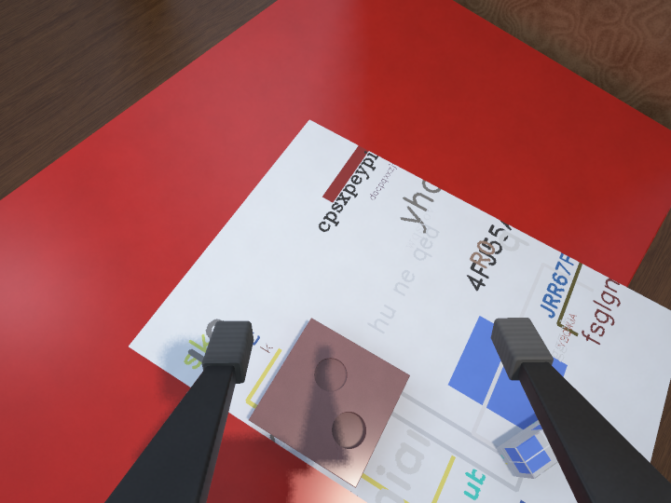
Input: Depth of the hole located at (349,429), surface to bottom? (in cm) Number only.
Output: 1.0
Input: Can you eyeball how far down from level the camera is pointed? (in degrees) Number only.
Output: 66
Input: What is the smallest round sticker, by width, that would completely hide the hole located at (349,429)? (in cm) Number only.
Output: 2.6
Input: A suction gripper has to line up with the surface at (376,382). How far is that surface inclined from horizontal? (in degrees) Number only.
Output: 0
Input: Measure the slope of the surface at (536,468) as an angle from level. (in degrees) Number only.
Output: 1
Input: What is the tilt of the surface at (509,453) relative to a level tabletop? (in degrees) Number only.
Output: 90
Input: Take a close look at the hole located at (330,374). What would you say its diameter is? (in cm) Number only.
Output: 2.6
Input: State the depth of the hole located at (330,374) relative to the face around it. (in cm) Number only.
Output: 0.4
